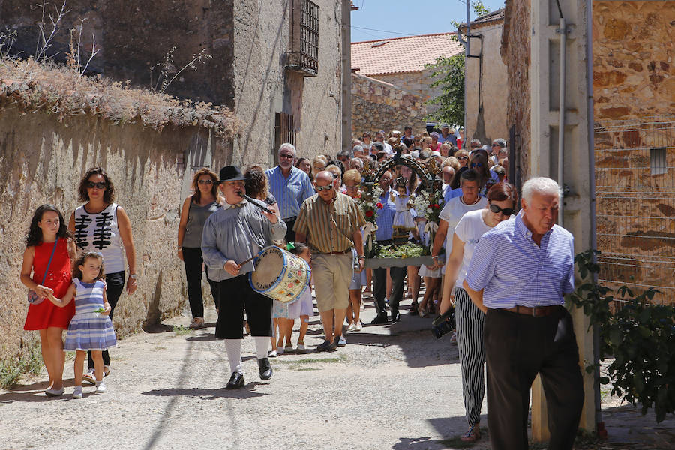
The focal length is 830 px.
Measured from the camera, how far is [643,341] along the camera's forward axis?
5.07 metres

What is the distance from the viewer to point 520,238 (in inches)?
180

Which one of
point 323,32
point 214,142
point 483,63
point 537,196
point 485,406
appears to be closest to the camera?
point 537,196

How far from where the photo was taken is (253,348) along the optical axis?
942 centimetres

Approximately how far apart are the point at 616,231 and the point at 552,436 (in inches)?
184

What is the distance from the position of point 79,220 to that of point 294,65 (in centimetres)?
913

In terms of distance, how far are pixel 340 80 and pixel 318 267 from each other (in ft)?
39.6

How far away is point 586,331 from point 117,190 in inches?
236

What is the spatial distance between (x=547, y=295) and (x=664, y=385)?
1.13 meters

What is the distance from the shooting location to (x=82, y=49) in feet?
44.8

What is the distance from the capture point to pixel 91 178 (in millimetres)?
7598

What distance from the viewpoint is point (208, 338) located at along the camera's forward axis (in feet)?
32.3

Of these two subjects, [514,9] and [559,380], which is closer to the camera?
[559,380]

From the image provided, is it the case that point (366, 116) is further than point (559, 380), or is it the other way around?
point (366, 116)

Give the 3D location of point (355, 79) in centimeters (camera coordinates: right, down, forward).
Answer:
(74, -586, 3334)

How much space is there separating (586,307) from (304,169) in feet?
24.4

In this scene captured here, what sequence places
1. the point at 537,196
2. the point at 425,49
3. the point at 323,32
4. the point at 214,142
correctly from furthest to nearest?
the point at 425,49
the point at 323,32
the point at 214,142
the point at 537,196

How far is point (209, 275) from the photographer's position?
7.62 meters

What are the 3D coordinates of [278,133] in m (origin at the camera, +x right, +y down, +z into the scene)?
(-1.12, -1.74, 15.71)

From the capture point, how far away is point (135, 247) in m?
10.0

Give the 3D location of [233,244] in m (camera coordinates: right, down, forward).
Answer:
(-0.93, 0.18, 7.41)

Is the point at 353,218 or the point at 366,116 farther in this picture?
the point at 366,116

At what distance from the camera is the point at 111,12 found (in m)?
13.6
